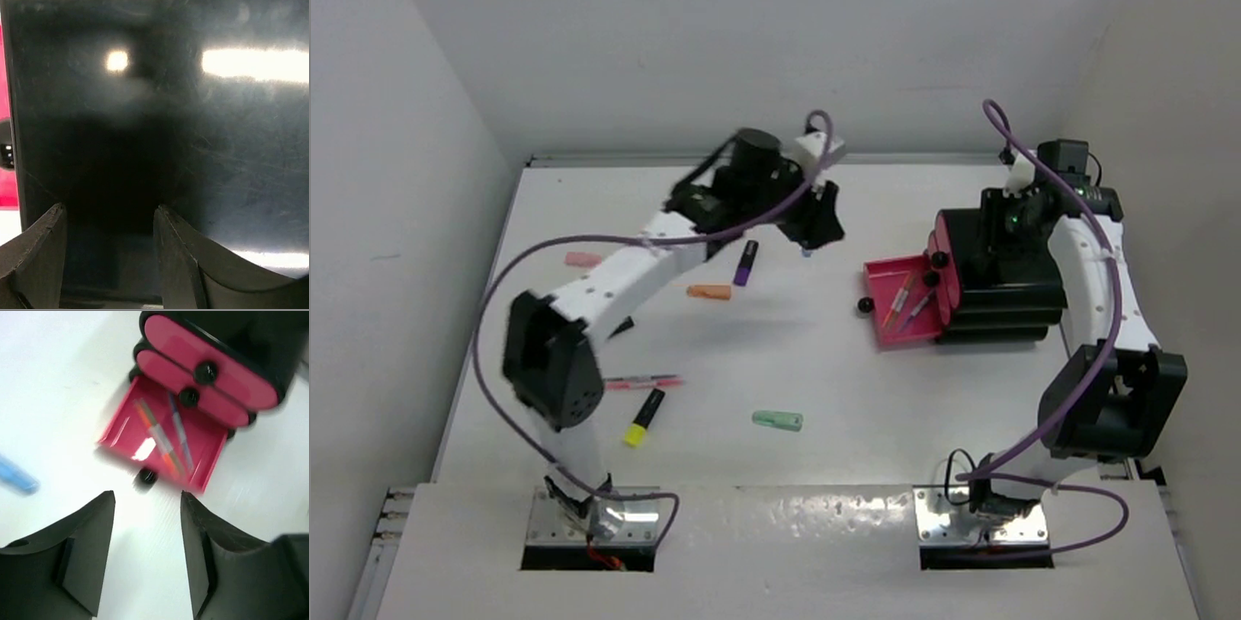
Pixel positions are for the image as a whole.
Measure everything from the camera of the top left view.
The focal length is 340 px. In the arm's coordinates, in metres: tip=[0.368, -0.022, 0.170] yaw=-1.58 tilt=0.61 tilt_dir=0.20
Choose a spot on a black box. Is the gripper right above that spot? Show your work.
Black box: at (196, 141)
Where the gripper would land: (111, 208)
Offset right in the image ≈ 0.037 m
Offset up in the image ≈ 0.030 m
Image right, in the arm's axes = (cos(yaw), sin(yaw)) = (cos(-1.58), sin(-1.58)) = (-0.009, -1.000)
Image up, in the arm's axes = (-sin(yaw), cos(yaw)) = (1.000, -0.009)
Move = offset right * image right + offset up * image up = 0.037 * (-0.009, -1.000) + 0.030 * (1.000, -0.009) = (0.030, -0.037) m
New position = tip + move = (0.368, -0.022) + (0.030, -0.037) = (0.398, -0.059) m
Length of the move = sqrt(0.030^2 + (-0.037)^2) = 0.048 m
Lined up (within 0.02 m)? 0.048 >= 0.02, so no
